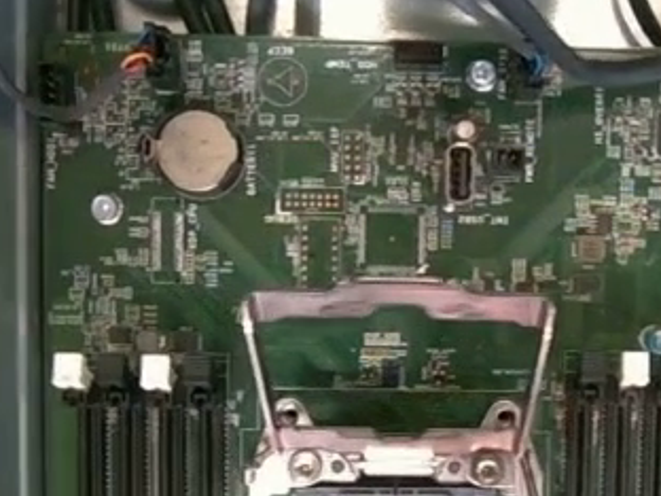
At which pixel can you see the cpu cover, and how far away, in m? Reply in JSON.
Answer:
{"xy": [403, 299], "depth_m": 0.162}

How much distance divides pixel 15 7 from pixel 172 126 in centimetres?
4.6

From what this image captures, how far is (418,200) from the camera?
21.8cm

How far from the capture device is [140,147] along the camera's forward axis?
0.711 feet

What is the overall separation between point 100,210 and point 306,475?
0.09m

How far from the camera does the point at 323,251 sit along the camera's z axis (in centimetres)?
21.9

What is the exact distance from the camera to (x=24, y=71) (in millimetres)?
219

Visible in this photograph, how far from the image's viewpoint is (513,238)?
21.5 cm

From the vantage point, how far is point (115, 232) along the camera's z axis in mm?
224

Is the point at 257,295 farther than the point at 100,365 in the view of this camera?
No

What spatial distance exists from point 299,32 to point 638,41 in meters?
0.09

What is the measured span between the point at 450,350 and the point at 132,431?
0.08 m

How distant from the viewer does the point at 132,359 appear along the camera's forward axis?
0.22 meters

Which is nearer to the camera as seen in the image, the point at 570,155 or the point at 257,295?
the point at 257,295

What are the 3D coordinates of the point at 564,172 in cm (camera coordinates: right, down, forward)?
(6.1, -1.9, 21.5)

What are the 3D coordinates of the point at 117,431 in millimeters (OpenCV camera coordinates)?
(-54, 47, 218)

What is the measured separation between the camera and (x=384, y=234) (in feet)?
0.71
